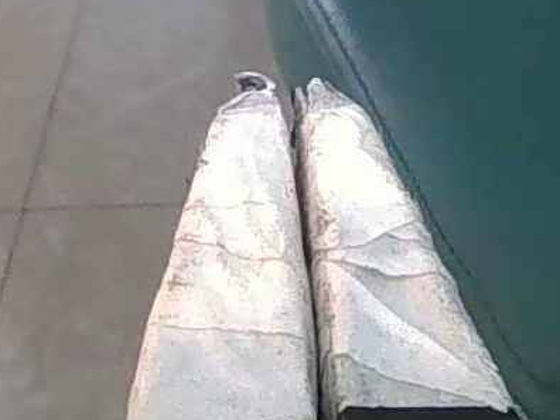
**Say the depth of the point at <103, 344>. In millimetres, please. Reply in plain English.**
The z-distance from the camera to the point at <103, 344> is 993 mm.

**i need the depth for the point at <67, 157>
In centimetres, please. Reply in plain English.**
The point at <67, 157> sits 123.3 cm from the camera.

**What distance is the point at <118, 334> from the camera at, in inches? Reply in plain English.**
From the lens, the point at <118, 334> is about 39.5 in away.

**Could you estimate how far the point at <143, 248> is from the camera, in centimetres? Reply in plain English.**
The point at <143, 248> sits 110.2 cm from the camera.

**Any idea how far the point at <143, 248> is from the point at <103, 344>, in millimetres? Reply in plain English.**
The distance of the point at <143, 248> from the point at <103, 344> is about 150 mm.

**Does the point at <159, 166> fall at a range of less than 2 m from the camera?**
yes

